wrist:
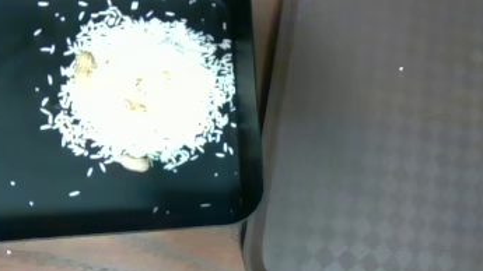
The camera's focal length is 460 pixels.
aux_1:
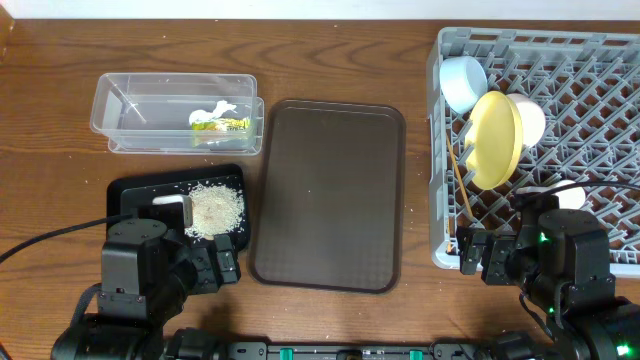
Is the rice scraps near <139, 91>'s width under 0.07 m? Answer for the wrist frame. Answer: No
